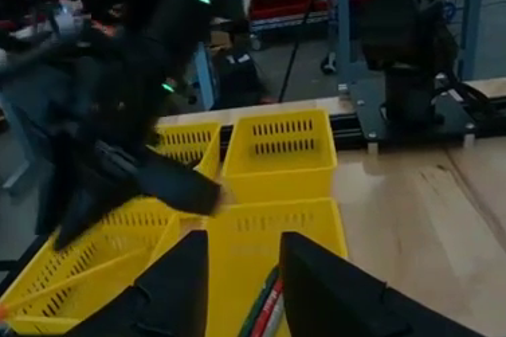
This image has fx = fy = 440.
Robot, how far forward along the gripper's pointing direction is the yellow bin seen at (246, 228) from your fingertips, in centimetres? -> 25.1 centimetres.
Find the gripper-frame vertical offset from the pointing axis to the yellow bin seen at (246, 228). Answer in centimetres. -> 11.7 centimetres down.
